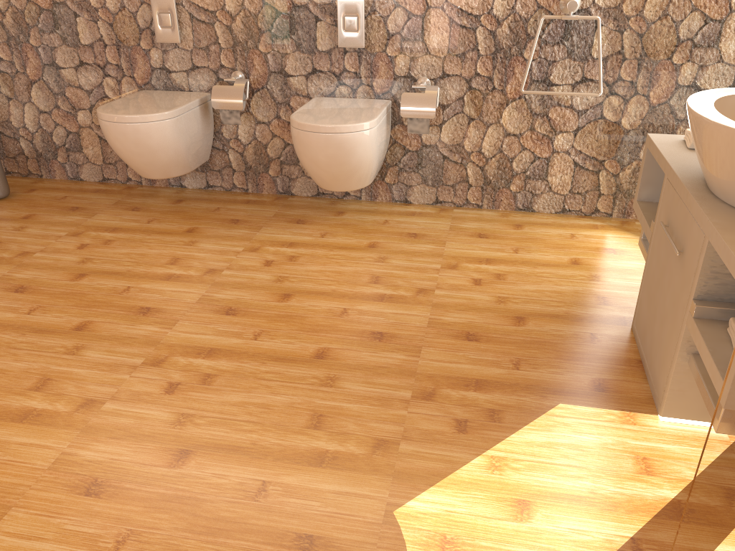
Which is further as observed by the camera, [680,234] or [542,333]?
[542,333]

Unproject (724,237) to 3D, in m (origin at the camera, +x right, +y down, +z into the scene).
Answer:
(0.77, -0.08, 1.38)

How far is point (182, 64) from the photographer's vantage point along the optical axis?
3.03m

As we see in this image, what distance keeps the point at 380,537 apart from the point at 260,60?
228cm

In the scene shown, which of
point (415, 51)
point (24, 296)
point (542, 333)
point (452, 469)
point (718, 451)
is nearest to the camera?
point (718, 451)

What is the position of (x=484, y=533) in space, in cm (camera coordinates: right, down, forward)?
(25, 56, 138)

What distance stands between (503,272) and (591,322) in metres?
0.43

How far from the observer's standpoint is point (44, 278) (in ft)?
8.07

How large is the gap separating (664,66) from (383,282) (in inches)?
58.1

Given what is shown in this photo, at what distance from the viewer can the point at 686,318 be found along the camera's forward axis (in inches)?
61.6

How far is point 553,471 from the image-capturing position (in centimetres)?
154

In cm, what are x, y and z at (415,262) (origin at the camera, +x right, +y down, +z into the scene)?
(20, -5, 256)

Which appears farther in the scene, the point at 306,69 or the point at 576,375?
the point at 306,69

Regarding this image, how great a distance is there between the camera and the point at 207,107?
9.98 ft

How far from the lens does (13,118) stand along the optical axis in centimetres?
335

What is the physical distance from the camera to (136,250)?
2.68 meters

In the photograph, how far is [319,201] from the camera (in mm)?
3181

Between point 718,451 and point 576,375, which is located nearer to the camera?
point 718,451

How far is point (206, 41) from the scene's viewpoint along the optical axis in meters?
2.96

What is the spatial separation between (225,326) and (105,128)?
1.18 metres

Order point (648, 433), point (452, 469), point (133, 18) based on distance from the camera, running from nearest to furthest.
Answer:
point (452, 469)
point (648, 433)
point (133, 18)

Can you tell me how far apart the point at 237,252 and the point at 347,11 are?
1.15m

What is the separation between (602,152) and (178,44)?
6.61ft
